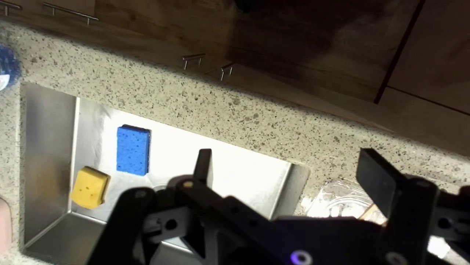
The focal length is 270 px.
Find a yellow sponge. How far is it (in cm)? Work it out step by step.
Location: (90, 185)
Opposite edges: (75, 183), (104, 192)
Size in the image = sqrt((104 - 75)**2 + (192 - 183)**2) = 30 px
True size ~ 7.9 cm
Distance from the camera = focal length * true size / size in the image = 270 * 7.9 / 30 = 71.1 cm
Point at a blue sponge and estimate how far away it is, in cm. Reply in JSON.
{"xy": [133, 135], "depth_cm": 62.7}
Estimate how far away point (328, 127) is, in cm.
41.4
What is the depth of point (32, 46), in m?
0.440
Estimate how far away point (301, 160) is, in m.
0.435
